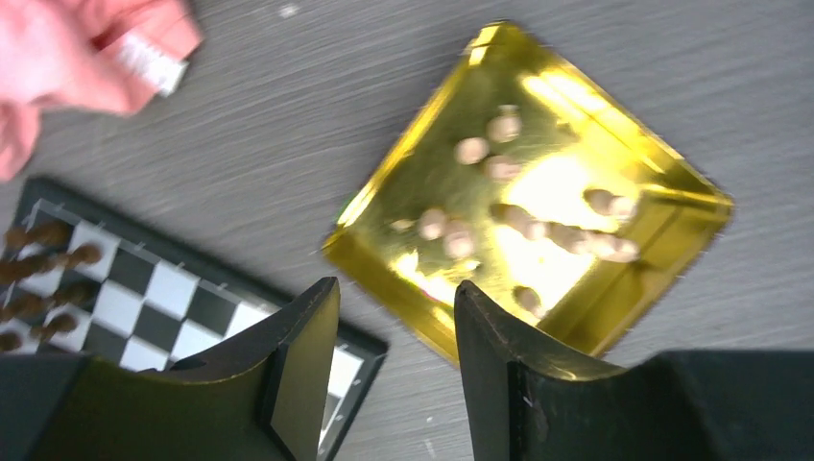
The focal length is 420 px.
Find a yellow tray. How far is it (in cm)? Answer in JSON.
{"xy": [584, 148], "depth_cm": 26.7}
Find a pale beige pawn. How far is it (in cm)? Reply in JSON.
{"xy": [611, 206], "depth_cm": 24.1}
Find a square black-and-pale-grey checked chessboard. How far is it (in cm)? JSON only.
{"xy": [174, 302], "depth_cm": 29.5}
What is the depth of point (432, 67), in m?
0.268
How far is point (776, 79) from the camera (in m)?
0.253
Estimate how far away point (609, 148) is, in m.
0.266
